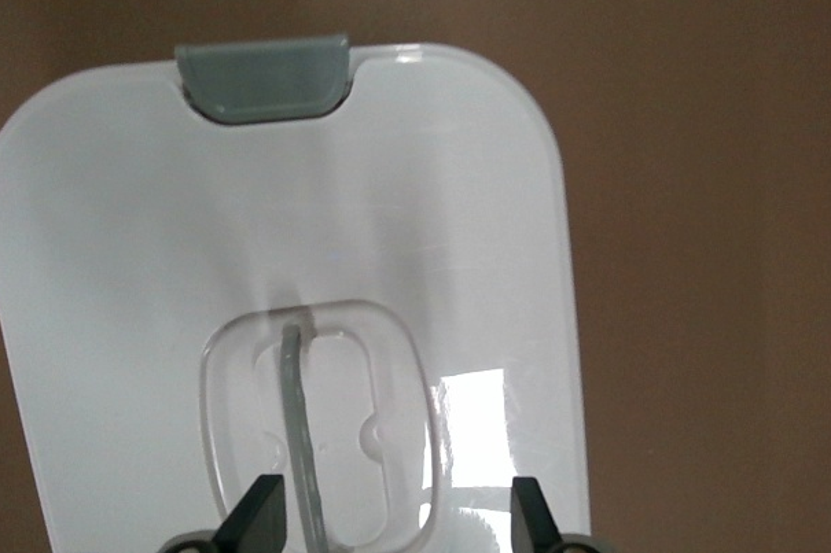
**Need to know: does aligning with the grey side clip seen at [271, 80] require a leftward move of the jaws?**
yes

**if the hand moves 3.3 centimeters straight ahead, does it still fall short of the grey side clip seen at [271, 80]**
yes

**Estimate the left/right move needed to align the gripper with the lid seen at [330, 295]. Measure in cm.**
3.1 centimeters left

**How far in front of the end effector tip, along its axis, is the lid seen at [330, 295]? Measure in cm.**
about 6.1 centimeters

